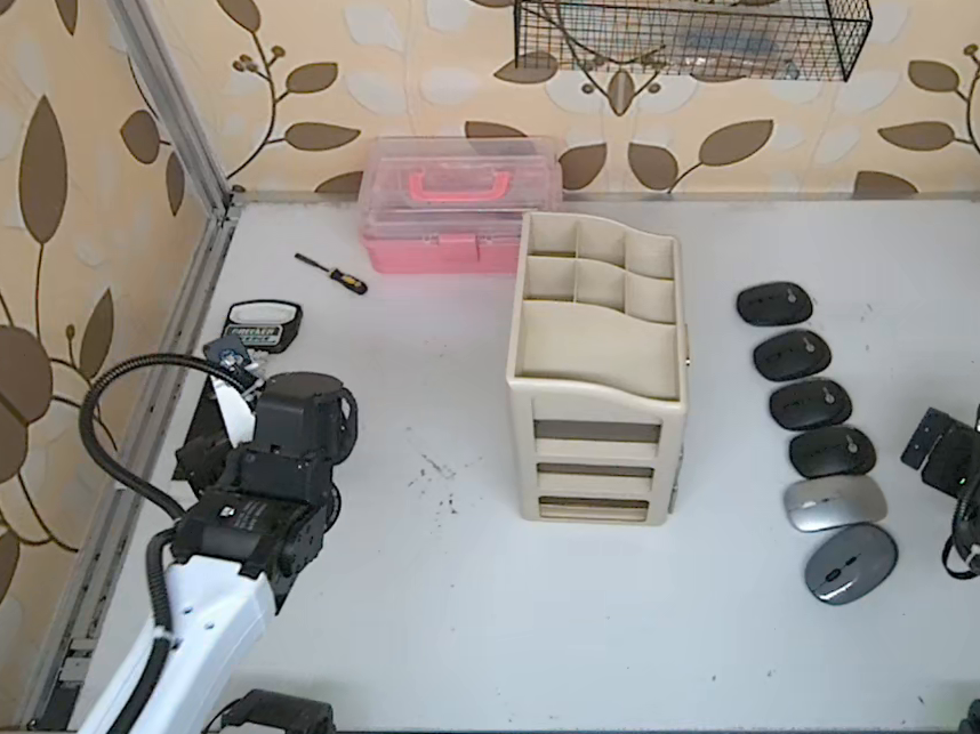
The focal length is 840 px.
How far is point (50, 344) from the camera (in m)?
0.878
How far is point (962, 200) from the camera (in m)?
1.250
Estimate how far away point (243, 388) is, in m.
0.676
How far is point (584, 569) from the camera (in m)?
0.893
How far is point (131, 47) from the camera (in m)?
1.045
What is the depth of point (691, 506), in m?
0.931
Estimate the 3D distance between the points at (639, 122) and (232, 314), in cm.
60.2
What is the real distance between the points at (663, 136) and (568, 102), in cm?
15.0
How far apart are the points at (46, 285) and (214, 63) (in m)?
0.373
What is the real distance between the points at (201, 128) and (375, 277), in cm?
33.4
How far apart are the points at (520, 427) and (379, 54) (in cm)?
57.7
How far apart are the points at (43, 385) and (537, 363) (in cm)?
53.3
